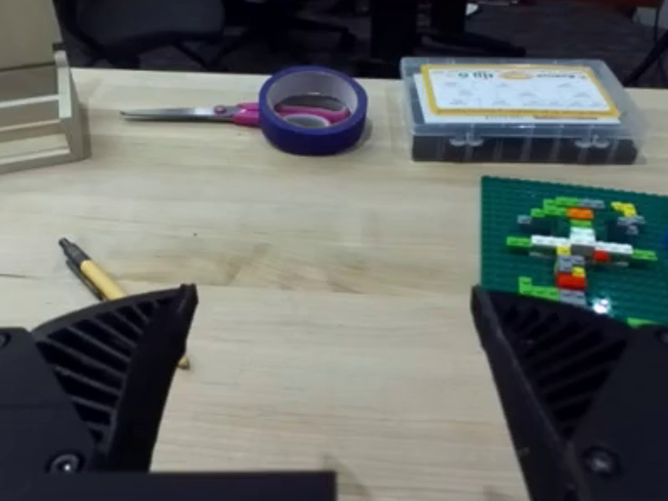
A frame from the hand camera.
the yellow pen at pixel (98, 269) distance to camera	40 centimetres.
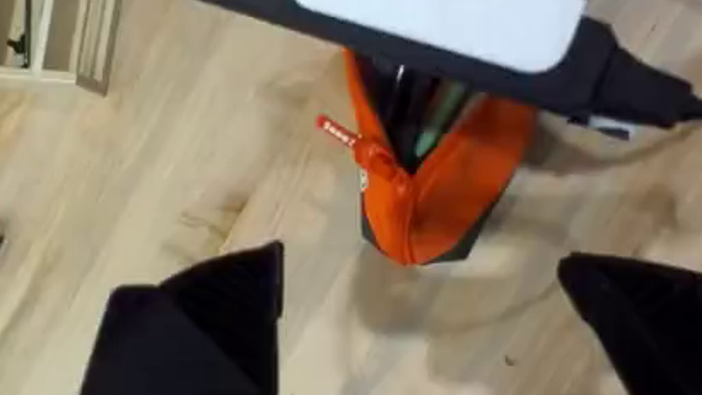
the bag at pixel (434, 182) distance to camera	38 centimetres.
